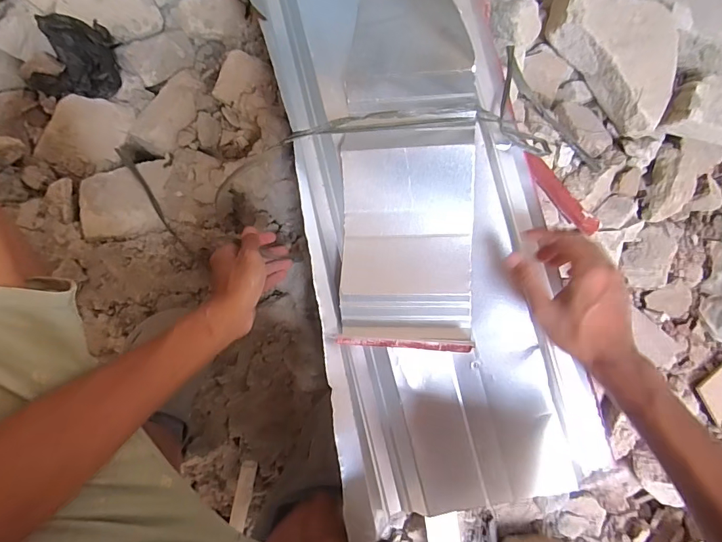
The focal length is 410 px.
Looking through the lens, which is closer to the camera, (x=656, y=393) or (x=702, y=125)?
(x=656, y=393)

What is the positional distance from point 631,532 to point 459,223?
27.32 inches

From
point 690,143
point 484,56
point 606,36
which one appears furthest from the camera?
point 690,143

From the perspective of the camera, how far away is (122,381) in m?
0.35

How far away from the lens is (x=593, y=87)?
722mm

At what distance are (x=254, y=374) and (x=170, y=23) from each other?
23.80 inches

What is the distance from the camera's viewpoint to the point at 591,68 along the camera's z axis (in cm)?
69.8

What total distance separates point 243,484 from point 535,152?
24.03 inches

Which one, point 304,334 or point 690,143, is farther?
point 690,143

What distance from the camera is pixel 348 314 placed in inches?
20.85

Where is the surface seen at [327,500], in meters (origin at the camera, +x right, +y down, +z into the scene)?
(-0.043, 0.299, 0.552)

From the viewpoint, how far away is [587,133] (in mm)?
706

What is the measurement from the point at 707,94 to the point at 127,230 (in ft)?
3.10

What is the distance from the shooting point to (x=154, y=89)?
66.2 centimetres

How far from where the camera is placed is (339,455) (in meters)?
0.49

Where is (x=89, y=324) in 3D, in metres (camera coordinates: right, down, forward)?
(-0.386, 0.075, 0.597)

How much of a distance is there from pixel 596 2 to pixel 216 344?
2.552 feet

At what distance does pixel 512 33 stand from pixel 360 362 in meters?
0.58

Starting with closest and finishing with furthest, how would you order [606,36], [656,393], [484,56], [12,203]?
[656,393] → [484,56] → [12,203] → [606,36]

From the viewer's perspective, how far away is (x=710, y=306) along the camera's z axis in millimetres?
747

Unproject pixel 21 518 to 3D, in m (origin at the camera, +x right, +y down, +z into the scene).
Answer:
(-0.221, 0.160, 0.280)

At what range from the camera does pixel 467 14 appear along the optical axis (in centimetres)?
50.3

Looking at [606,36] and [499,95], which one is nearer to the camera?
[499,95]
